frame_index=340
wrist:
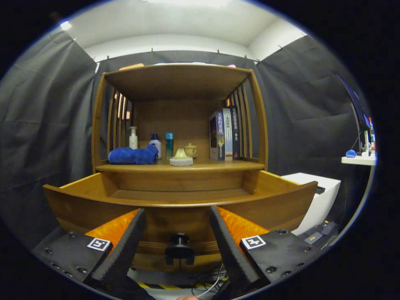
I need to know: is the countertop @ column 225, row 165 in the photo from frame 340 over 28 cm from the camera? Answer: yes
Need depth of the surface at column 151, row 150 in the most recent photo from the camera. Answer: 46.4 cm
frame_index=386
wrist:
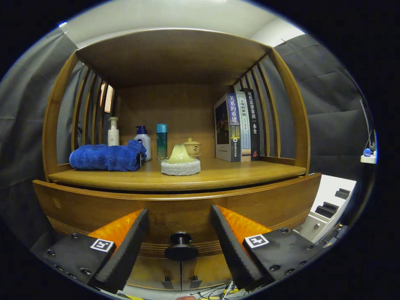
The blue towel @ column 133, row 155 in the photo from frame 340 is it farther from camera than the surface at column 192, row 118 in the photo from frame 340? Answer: no
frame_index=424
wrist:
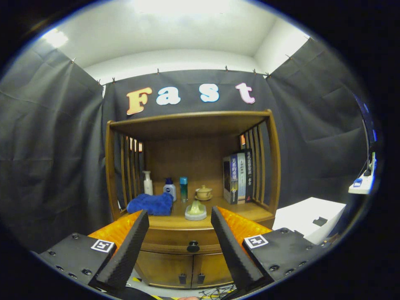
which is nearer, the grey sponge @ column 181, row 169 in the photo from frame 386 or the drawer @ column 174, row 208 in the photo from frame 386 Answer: the drawer
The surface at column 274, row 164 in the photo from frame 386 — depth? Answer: 32.1 cm
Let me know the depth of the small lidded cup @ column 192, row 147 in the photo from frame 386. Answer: 48.1 cm
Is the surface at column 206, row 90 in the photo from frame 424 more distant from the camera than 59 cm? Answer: yes
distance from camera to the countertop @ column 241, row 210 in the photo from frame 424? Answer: 47.9 cm
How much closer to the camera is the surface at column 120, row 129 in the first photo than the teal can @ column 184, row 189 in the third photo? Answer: 10.8 cm
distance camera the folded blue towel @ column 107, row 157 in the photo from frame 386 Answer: 23.5 cm
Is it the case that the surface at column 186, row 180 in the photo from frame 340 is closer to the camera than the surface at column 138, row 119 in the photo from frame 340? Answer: yes
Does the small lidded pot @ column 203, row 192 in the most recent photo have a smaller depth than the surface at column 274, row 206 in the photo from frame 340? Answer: no
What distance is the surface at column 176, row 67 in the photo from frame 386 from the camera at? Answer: 40.2 cm
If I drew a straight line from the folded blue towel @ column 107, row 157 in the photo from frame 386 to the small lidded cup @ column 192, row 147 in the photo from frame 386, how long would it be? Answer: 29.7 cm
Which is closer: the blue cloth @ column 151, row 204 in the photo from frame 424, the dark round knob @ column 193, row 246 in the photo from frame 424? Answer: the dark round knob
